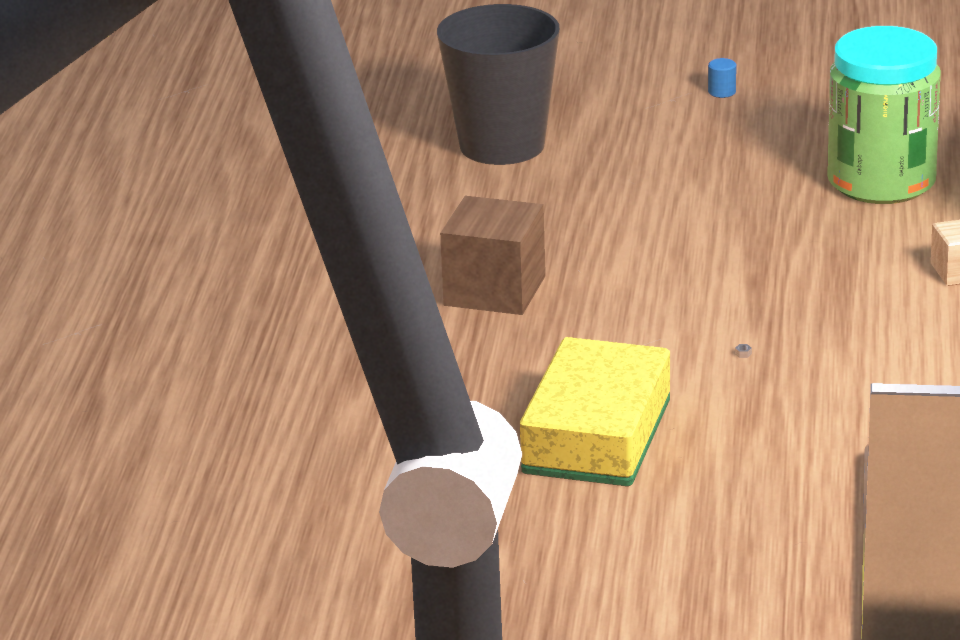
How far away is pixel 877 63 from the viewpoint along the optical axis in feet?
7.126

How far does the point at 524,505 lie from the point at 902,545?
12.06 inches

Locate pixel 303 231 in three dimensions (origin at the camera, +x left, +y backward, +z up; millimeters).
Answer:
(126, -2217, 63)

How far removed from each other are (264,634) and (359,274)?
362mm

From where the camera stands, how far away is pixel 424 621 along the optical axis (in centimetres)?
159.4

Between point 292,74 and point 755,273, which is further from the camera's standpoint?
point 755,273

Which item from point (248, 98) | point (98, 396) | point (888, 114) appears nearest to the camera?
point (98, 396)

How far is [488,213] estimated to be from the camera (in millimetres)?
2110

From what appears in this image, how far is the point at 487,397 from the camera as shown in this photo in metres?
2.008

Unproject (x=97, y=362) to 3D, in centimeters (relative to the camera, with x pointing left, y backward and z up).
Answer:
(25.5, -206.5, -2.8)

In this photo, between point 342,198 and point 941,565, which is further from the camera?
point 941,565

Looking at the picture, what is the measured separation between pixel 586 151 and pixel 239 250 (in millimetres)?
286

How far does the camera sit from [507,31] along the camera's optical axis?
2322 millimetres

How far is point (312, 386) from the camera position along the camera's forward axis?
79.85 inches

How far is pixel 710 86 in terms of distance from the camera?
2.384m

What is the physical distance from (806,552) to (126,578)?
1.325ft

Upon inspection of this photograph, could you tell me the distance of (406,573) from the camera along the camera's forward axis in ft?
6.023
